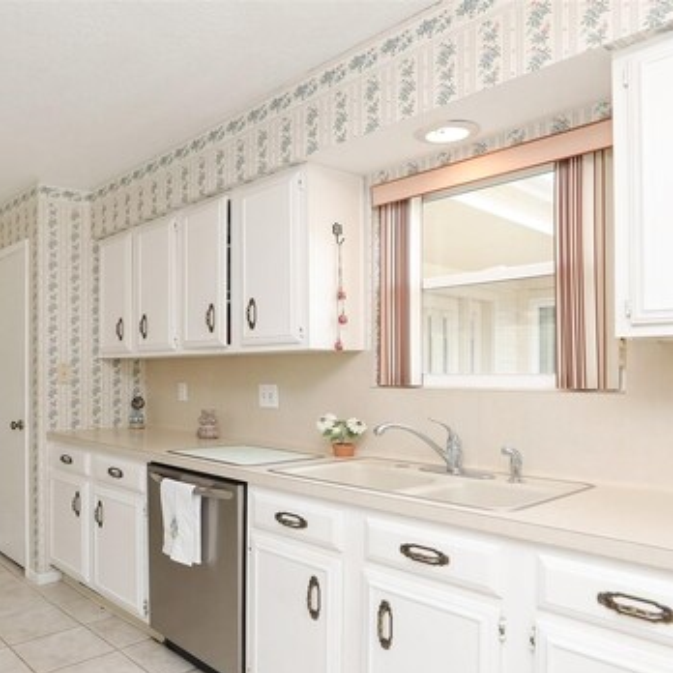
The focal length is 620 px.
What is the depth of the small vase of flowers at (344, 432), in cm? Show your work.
Endpoints: (316, 427), (367, 427)
Real size ≈ 21.1 cm
Size in pixels = 367 - 316 = 51 px
Distance from the camera = focal length · real size / size in pixels = 620 · 21.1 / 51 = 256.5 cm
